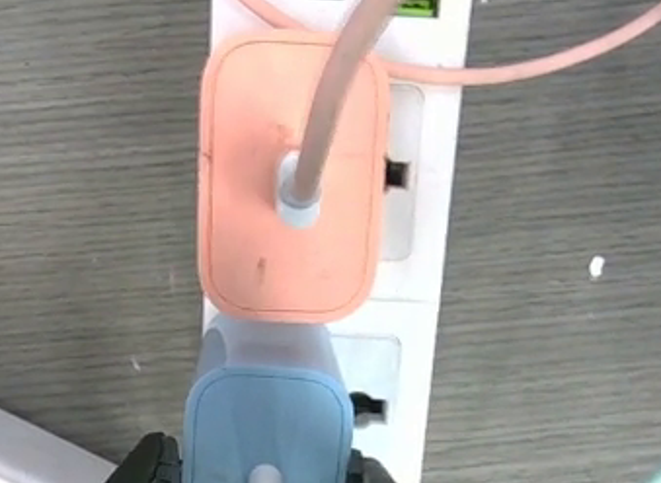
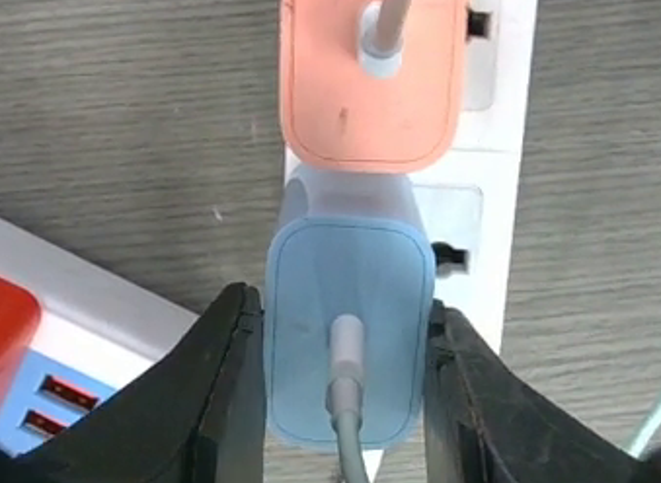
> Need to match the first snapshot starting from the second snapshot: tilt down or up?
up
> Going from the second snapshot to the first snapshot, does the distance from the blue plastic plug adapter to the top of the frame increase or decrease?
increase
